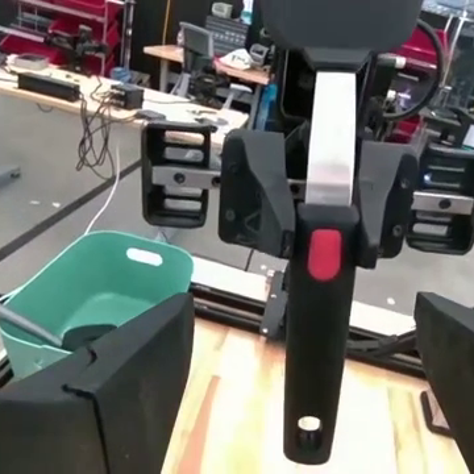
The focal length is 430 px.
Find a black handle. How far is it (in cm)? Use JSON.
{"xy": [321, 265], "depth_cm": 16.0}
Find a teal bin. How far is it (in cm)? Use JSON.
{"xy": [113, 275], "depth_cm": 72.2}
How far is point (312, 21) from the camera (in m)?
0.17
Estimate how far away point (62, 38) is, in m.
2.45
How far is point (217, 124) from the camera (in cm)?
212.0
